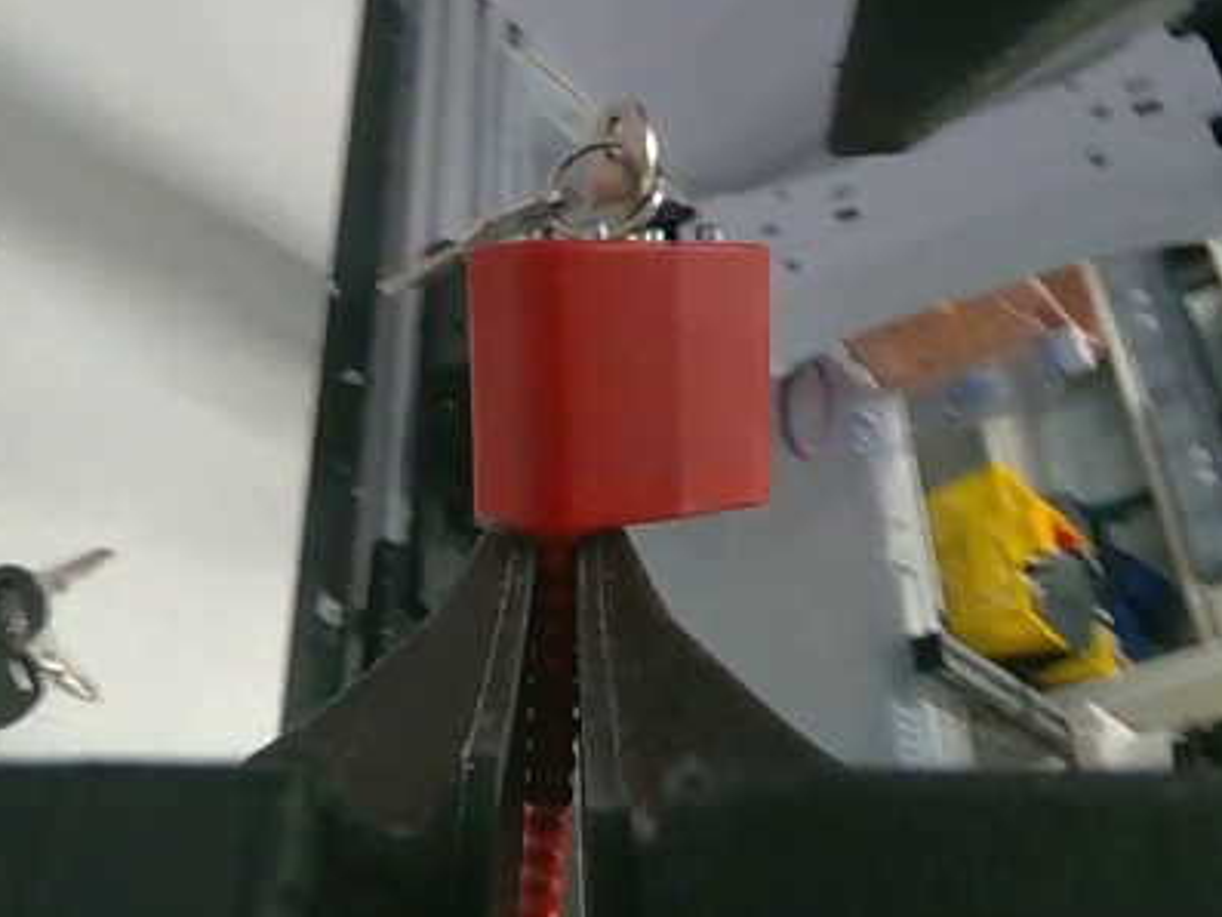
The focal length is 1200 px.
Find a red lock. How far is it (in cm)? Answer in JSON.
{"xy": [617, 349], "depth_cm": 12.4}
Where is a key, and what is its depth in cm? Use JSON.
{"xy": [1, 684], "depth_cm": 33.7}
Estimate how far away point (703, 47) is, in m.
0.784
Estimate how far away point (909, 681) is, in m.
0.865
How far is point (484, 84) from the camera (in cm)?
70.3
